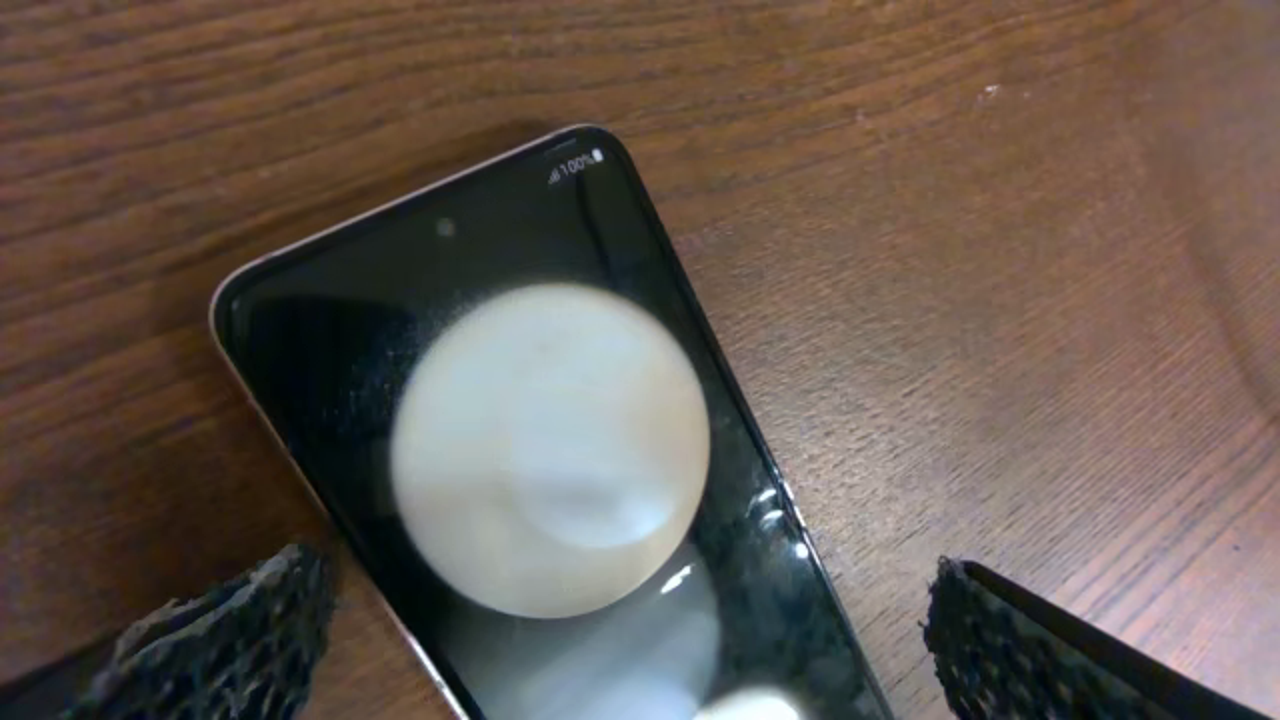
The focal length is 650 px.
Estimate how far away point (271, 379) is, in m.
0.091
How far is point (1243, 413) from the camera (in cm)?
22.5
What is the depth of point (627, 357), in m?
0.113
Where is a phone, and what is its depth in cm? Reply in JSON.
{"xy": [727, 643], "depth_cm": 12.2}
